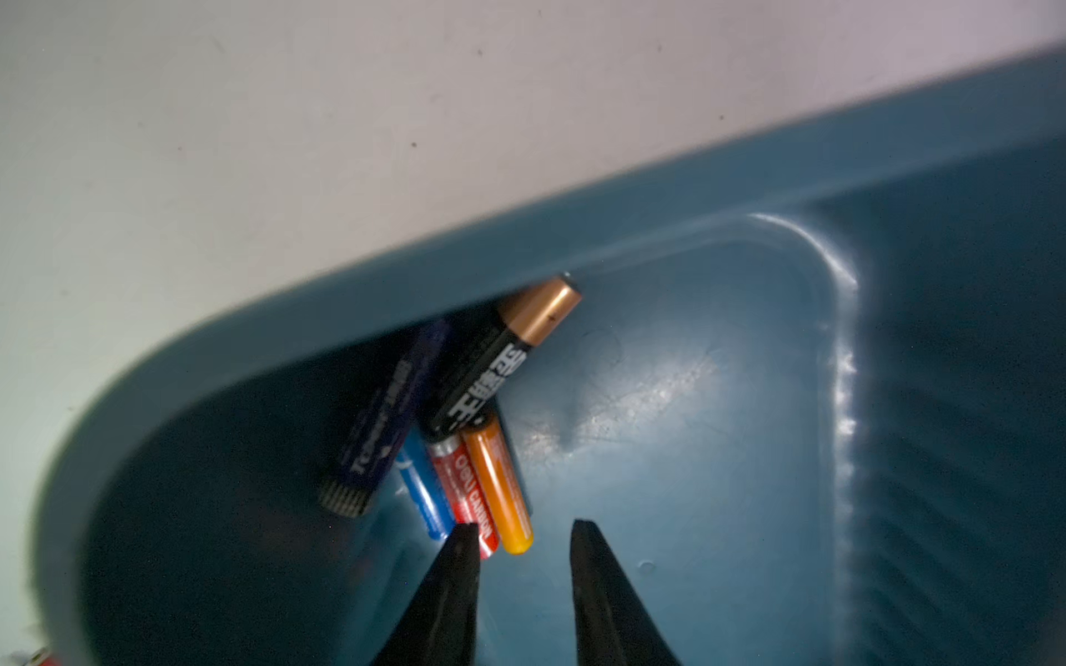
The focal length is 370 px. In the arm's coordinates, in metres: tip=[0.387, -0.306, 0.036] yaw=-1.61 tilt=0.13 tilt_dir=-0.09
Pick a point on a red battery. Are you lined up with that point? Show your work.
Red battery: pixel (464, 490)
Going straight down, the gripper lands at: (528, 475)
Error right in the picture ~ -0.020 m
Error up in the picture ~ -0.002 m
Picture right, in the arm's axes = (cos(yaw), sin(yaw)) = (cos(-1.61), sin(-1.61)) = (-0.039, -0.999)
Picture up, in the arm's axes = (-sin(yaw), cos(yaw)) = (0.999, -0.039)
Move = error right * picture right + error up * picture up = -0.020 * (-0.039, -0.999) + (-0.002) * (0.999, -0.039) = (-0.001, 0.020) m
Target = tip + move = (0.387, -0.306) + (-0.001, 0.020) = (0.386, -0.286) m
Distance to move = sqrt((-0.001)**2 + 0.020**2) = 0.02002 m
Lined up (within 0.02 m)? 0.02002 >= 0.02, so no
